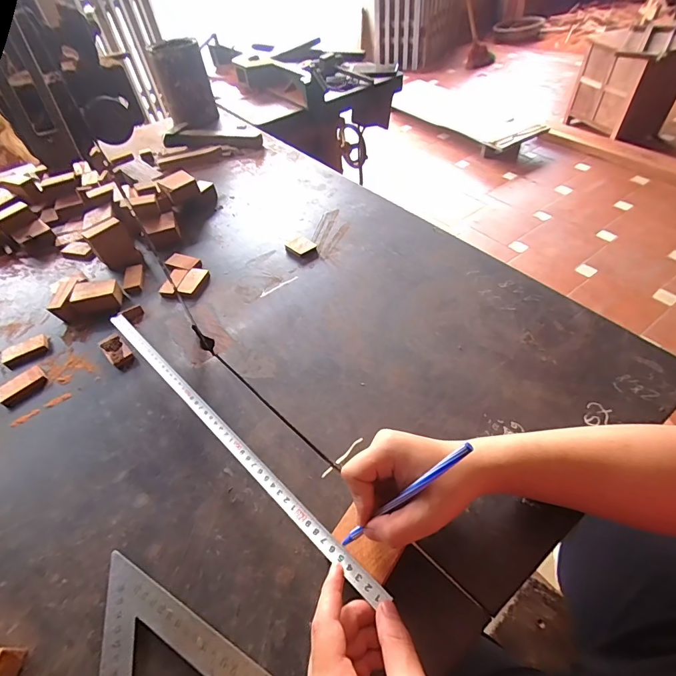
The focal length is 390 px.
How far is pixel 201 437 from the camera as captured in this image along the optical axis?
43.5 cm

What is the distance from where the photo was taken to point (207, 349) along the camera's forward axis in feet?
1.72

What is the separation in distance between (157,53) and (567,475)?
120.4 centimetres

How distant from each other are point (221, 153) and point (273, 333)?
0.62 m

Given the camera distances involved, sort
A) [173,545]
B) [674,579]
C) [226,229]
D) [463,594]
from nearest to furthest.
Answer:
[463,594], [173,545], [674,579], [226,229]

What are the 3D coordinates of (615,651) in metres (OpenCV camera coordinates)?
(0.288, 0.325, 0.402)

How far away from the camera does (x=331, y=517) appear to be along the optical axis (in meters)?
0.37

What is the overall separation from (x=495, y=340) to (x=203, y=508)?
386 millimetres

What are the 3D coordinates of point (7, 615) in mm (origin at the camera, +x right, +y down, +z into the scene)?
(-290, 243, 340)

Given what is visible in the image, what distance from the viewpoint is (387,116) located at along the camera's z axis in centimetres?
143.9

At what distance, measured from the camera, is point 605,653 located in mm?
409

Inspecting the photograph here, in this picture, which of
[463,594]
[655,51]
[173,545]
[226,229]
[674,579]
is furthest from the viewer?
[655,51]

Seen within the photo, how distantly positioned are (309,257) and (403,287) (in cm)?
16.8

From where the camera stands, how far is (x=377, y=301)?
556 millimetres

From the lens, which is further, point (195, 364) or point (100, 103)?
point (195, 364)

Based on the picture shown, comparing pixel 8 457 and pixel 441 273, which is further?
pixel 441 273

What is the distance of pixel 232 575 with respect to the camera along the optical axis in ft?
1.13

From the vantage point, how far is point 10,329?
58.6 centimetres

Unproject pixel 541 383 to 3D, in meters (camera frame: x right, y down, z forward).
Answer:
(0.233, 0.052, 0.444)

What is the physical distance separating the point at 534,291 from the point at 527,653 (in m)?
0.47

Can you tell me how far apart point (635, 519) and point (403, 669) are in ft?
0.74

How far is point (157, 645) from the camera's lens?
0.31 m

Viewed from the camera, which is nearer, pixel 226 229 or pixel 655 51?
pixel 226 229
